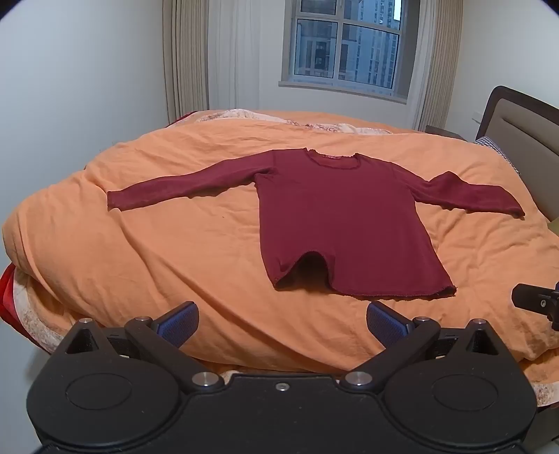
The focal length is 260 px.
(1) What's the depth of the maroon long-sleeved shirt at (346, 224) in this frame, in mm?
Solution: 513 millimetres
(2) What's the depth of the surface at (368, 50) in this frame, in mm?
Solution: 2541 millimetres
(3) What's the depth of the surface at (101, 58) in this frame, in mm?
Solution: 1280 millimetres
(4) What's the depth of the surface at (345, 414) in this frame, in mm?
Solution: 48 millimetres
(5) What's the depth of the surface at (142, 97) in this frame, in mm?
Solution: 2000 millimetres
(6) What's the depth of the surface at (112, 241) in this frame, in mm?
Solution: 430 millimetres
